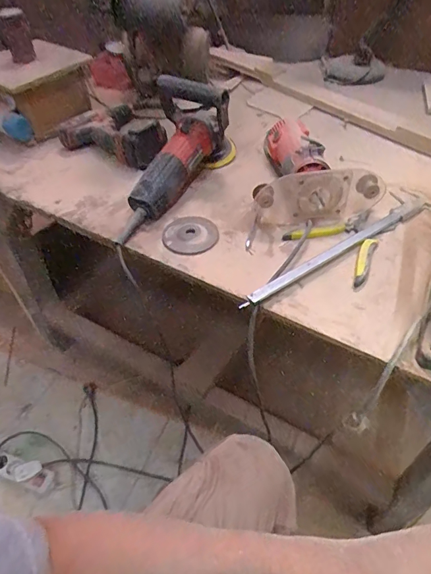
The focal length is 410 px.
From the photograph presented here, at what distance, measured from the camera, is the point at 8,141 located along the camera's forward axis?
0.903 m

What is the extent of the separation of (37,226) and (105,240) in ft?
2.034

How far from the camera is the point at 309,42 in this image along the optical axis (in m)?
1.115

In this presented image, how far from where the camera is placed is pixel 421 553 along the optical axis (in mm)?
209

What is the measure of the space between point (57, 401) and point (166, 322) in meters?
0.407

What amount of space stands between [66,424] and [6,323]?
0.465m

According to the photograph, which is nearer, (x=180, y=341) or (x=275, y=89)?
(x=275, y=89)

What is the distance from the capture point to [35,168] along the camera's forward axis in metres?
0.826

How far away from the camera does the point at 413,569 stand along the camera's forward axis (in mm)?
205

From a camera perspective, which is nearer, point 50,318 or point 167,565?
point 167,565

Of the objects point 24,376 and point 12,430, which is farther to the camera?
point 24,376

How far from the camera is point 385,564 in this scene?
21.4cm

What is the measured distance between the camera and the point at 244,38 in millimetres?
1082

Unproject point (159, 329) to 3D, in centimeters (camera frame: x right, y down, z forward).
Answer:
(-16.3, 12.3, 119.9)

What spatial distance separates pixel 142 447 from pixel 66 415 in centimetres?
24.5

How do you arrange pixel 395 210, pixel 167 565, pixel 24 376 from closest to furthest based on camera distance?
pixel 167 565 → pixel 395 210 → pixel 24 376

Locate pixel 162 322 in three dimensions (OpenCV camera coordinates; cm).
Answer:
(-15.3, 10.2, 119.6)

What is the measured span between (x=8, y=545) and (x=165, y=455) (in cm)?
87.5

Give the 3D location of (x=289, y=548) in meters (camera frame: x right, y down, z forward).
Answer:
(0.046, 0.162, 0.255)

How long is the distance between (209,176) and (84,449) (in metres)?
0.816

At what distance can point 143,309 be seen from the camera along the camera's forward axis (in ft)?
3.977

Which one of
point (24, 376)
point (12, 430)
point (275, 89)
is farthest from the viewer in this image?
point (24, 376)

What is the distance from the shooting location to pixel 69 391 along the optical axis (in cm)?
125.6
